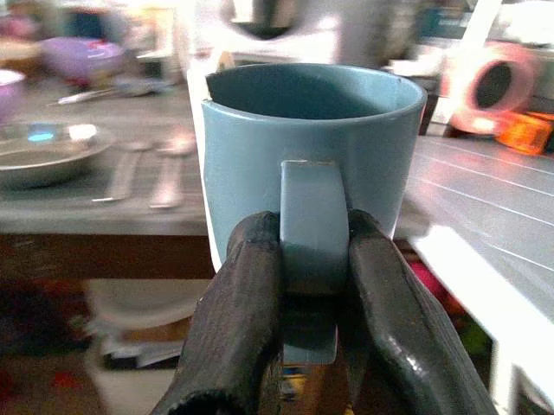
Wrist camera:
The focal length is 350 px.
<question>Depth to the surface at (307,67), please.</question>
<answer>15.3 cm</answer>
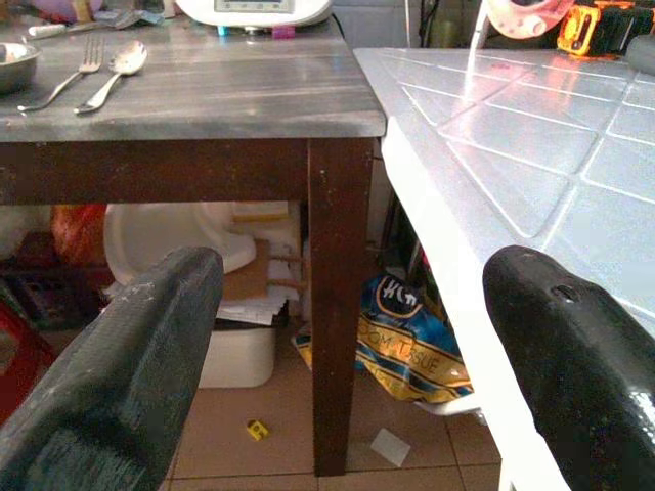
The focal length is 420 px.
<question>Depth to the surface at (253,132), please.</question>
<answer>34.7 cm</answer>
